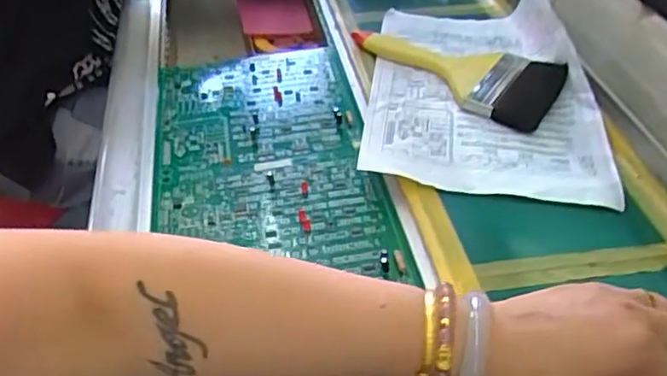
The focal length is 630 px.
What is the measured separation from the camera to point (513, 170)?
0.508 meters

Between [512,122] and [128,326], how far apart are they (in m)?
0.379

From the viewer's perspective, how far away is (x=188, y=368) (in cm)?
32.4

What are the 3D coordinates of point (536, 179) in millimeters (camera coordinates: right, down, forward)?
(160, -7, 499)

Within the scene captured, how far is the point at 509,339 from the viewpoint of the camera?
31.8 centimetres

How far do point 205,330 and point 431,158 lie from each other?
10.49 inches

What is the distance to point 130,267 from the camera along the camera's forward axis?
12.30 inches

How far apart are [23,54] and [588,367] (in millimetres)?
866

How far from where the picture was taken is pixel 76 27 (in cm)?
89.6

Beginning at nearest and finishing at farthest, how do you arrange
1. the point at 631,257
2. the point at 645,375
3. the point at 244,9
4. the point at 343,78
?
the point at 645,375, the point at 631,257, the point at 343,78, the point at 244,9

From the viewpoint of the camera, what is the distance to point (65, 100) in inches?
36.41

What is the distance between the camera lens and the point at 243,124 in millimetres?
594

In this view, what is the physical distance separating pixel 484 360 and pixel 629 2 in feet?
1.335

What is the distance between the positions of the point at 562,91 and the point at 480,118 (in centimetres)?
8.6

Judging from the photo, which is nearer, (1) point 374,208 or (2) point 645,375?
(2) point 645,375

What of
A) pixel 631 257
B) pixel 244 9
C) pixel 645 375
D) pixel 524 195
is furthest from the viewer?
pixel 244 9

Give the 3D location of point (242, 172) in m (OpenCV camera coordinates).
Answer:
(-0.078, -0.014, 0.544)

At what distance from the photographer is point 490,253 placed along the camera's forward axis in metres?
0.446

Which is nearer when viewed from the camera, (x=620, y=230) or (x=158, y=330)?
(x=158, y=330)

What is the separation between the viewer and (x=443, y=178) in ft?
1.634

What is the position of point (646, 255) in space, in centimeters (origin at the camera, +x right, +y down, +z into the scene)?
(21.8, 4.7, 44.1)

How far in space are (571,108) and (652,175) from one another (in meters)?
0.101

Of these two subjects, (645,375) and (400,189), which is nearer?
(645,375)
